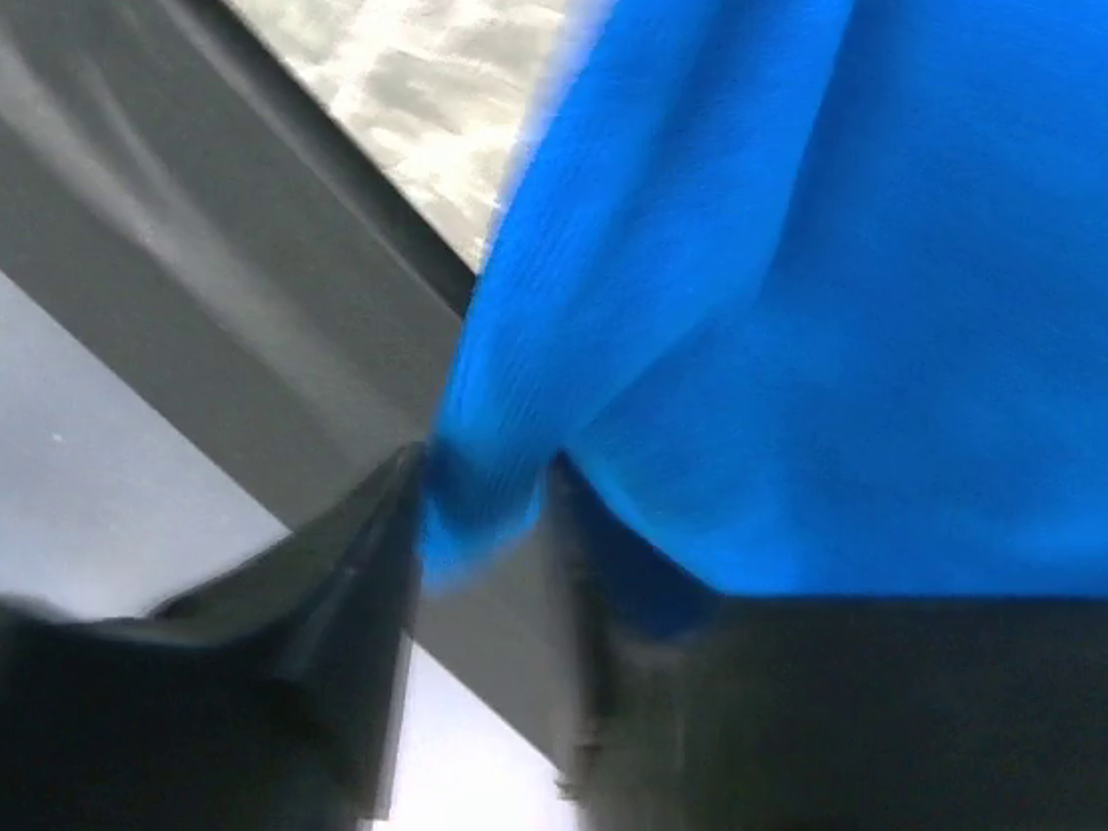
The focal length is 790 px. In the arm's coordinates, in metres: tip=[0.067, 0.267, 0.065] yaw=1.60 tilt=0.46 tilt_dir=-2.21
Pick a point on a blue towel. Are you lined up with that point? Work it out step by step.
Blue towel: at (805, 288)
Spot straight below the gripper: (480, 462)
Error right in the image: about 0.052 m
Error up in the image: about 0.019 m
Image right, in the arm's axes = (cos(yaw), sin(yaw)) = (cos(1.60), sin(1.60)) = (-0.029, 1.000)
Image up, in the arm's axes = (-sin(yaw), cos(yaw)) = (-1.000, -0.029)
Move = error right * image right + error up * image up = 0.052 * (-0.029, 1.000) + 0.019 * (-1.000, -0.029) = (-0.021, 0.051) m
Target = tip + move = (0.067, 0.267) + (-0.021, 0.051) = (0.046, 0.318) m
Length of the move = sqrt((-0.021)^2 + 0.051^2) = 0.055 m
Lined up (within 0.02 m)? 0.055 >= 0.02, so no
